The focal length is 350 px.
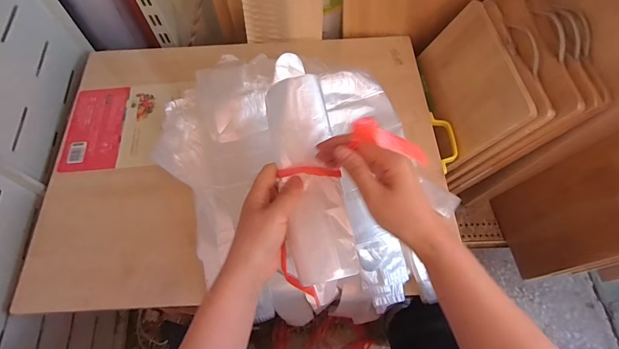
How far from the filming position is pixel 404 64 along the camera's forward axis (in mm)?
692

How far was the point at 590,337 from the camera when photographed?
31.80 inches

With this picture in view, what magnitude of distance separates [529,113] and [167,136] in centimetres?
54.5

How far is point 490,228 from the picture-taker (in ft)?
2.50

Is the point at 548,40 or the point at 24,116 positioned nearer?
the point at 548,40

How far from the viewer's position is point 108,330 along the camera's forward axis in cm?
78.6

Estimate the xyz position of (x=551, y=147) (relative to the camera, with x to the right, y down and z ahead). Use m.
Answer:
(0.404, -0.044, 0.590)

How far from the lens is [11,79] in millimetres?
586

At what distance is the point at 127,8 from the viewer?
741mm

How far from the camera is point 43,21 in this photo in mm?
666

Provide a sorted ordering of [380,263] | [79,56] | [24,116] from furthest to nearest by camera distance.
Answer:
1. [79,56]
2. [24,116]
3. [380,263]

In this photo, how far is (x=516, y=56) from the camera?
564 mm

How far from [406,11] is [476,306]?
576 millimetres

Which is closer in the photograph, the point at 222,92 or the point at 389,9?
the point at 222,92

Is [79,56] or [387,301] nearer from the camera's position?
[387,301]

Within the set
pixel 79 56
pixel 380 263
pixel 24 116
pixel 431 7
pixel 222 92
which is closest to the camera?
pixel 380 263

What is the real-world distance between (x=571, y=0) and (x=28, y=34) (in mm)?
919

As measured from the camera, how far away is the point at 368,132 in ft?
0.88

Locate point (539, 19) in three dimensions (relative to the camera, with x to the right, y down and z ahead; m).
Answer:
(0.364, -0.244, 0.557)

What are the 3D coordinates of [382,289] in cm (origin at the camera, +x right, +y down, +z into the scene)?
(10.0, 15.6, 48.4)

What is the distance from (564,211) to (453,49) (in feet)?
1.19

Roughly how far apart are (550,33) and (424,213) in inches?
16.43

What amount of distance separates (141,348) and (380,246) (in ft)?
2.13
